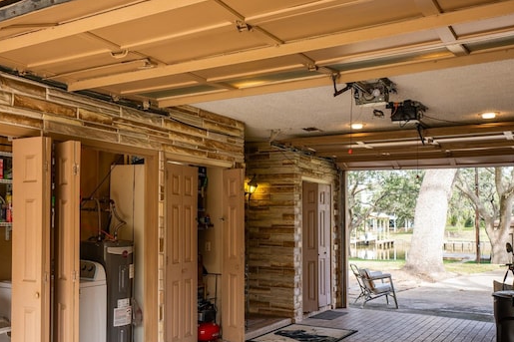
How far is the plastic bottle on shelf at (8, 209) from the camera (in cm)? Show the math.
Edges: (8, 191), (9, 223)
Actual span ≈ 29.8 cm
Span in pixels = sqrt((9 - 8)^2 + (223 - 191)^2) = 32 px
Focal length ≈ 510 px
Distance from the camera = focal length * actual span / span in pixels = 510 * 29.8 / 32 = 474.9 cm
